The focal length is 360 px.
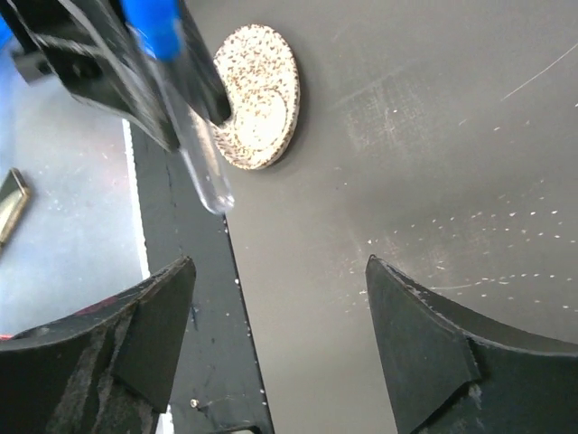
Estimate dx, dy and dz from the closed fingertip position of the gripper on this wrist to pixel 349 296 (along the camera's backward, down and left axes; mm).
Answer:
(-142, 42, -54)

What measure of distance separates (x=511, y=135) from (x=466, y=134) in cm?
3.0

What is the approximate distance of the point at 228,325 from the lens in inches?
13.49

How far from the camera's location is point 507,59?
0.854ft

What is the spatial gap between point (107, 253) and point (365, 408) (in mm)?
352

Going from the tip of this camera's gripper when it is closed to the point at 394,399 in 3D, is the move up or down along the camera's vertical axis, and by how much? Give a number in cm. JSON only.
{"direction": "down", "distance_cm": 3.8}

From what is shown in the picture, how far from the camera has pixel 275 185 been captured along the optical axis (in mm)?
344

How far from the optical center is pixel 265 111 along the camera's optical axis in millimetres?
357

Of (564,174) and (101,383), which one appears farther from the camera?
(564,174)

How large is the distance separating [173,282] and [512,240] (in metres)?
0.227

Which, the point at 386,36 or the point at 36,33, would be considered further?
the point at 386,36

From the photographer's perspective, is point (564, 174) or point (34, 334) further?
point (564, 174)

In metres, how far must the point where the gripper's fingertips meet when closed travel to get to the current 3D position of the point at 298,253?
0.171

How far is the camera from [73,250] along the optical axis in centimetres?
48.4

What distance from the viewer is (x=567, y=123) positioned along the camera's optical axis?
0.236 metres

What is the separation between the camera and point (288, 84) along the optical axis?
0.347 meters

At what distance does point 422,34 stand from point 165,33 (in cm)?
26.8

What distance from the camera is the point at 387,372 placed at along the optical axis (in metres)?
0.121

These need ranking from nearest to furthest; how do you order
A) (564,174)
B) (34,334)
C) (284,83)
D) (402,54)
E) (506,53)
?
(34,334), (564,174), (506,53), (402,54), (284,83)

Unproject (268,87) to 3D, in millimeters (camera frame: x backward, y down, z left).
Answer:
(-360, -135, 21)

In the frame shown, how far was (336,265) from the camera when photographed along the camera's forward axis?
0.986 feet

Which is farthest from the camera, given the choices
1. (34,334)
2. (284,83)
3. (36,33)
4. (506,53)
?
(284,83)

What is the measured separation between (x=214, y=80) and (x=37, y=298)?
0.550 m

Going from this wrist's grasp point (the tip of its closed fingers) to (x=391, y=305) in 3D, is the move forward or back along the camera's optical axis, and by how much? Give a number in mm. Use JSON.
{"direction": "back", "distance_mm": 33}

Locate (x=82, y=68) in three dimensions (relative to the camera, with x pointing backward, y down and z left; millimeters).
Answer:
(-145, -63, 86)

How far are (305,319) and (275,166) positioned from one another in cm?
14.7

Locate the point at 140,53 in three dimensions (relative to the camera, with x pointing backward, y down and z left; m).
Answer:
(-0.103, -0.049, 0.044)
